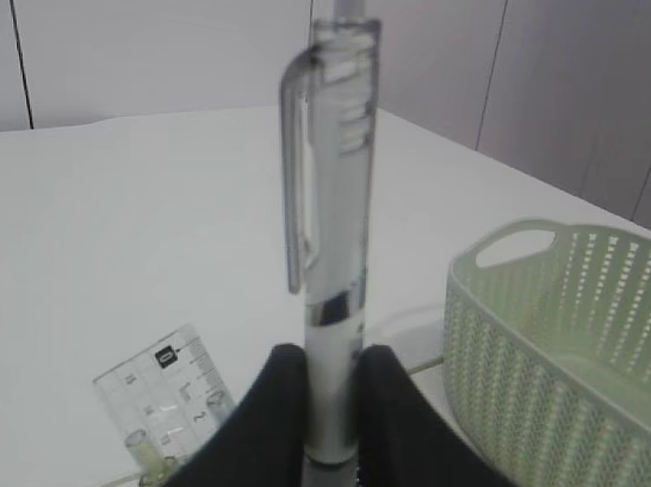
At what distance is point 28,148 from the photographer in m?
0.666

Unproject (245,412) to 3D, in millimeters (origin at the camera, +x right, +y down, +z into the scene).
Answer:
(-12, 26, 91)

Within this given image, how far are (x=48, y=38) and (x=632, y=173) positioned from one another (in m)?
1.300

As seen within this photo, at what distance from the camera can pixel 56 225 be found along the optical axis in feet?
1.670

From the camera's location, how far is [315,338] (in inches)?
4.04

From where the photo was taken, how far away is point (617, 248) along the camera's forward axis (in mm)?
369

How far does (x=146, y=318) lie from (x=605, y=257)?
0.994 feet

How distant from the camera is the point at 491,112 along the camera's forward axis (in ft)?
3.697

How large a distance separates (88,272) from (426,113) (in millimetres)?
748

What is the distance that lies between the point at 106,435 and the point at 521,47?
40.31 inches

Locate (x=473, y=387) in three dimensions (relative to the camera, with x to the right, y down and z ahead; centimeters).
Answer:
(7.5, 7.3, 30.1)

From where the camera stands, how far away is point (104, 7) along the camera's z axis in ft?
2.414

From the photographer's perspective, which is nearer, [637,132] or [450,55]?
[450,55]

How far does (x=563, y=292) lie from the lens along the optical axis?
38.3 centimetres

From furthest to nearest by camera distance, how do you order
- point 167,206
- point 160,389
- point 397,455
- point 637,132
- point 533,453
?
point 637,132 → point 167,206 → point 533,453 → point 160,389 → point 397,455

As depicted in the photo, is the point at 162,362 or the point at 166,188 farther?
the point at 166,188

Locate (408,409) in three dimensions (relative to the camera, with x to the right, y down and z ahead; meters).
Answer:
(0.013, 0.026, 0.092)

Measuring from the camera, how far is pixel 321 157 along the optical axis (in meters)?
0.087

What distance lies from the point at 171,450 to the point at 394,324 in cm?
27.4

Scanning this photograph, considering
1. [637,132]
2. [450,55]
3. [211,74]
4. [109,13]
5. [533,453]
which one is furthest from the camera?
[637,132]

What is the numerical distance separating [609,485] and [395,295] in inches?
9.02

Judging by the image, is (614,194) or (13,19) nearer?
(13,19)

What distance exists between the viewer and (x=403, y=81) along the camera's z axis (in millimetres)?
998
